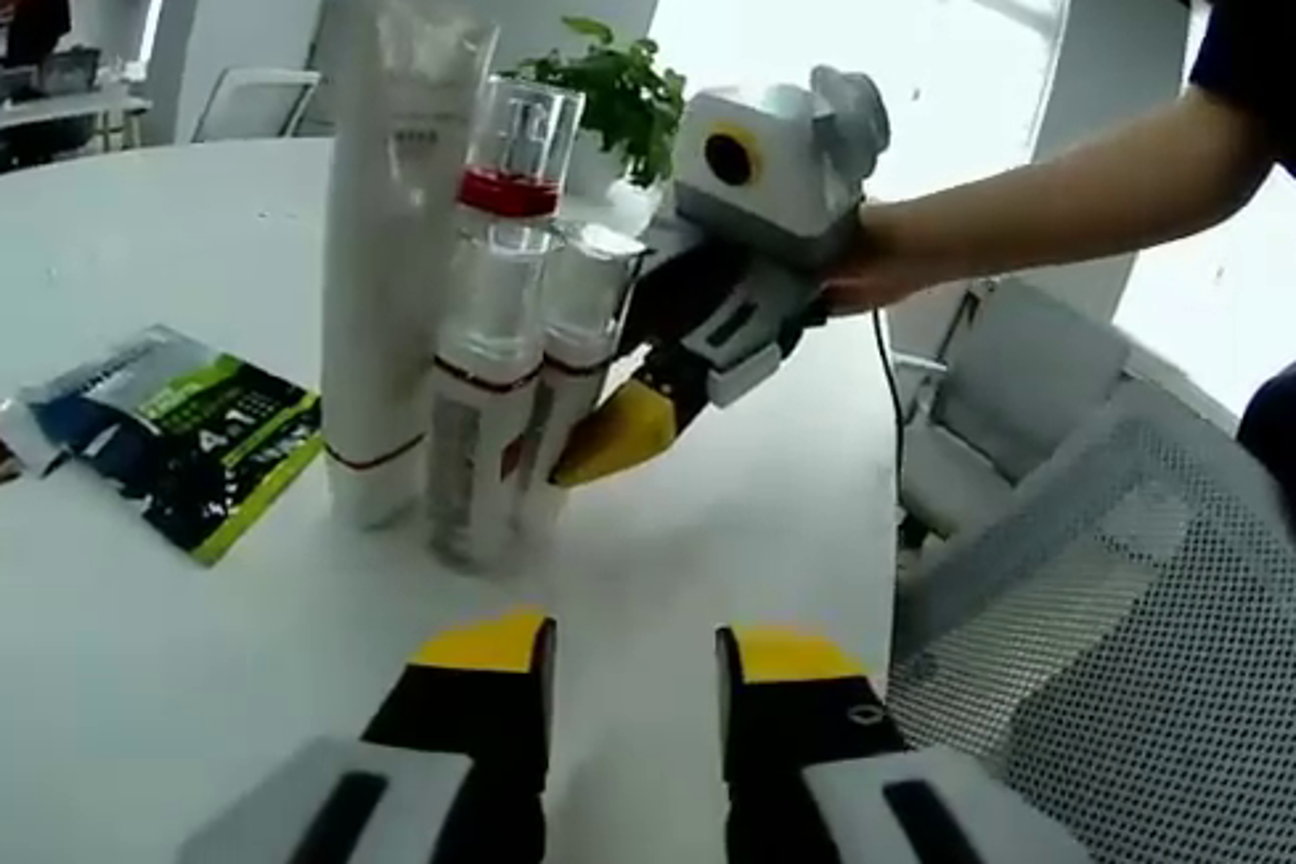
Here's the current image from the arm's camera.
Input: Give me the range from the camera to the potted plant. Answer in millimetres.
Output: 897 millimeters, roughly.
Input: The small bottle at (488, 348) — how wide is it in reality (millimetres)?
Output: Close to 29 millimeters.
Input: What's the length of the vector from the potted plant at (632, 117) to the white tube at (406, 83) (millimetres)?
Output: I'd say 850 millimeters.
